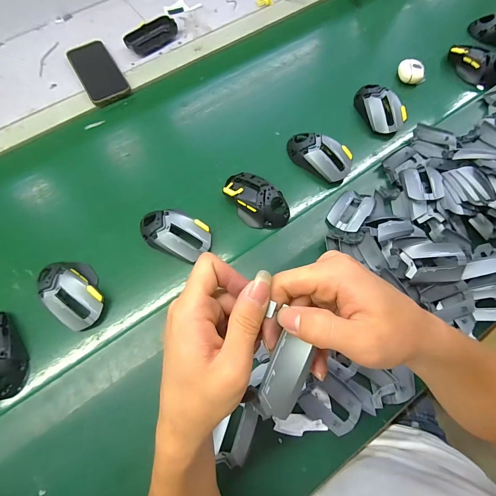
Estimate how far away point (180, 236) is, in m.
0.449
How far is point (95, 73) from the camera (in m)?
0.589
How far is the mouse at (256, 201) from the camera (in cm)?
48.9
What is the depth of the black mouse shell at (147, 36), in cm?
62.2
